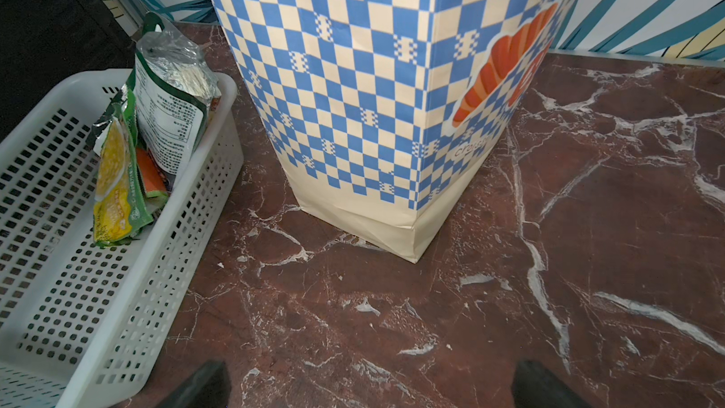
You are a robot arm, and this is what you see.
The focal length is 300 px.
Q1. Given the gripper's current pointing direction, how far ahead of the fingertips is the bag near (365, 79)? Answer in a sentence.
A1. The approach-axis offset between the TCP and the bag near (365, 79) is 0.114 m.

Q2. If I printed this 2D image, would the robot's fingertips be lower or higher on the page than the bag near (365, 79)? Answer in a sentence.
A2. The robot's fingertips are lower in the 2D image.

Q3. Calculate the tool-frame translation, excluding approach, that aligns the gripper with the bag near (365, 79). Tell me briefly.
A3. You'd move 0.003 m to the left and 0.071 m up.

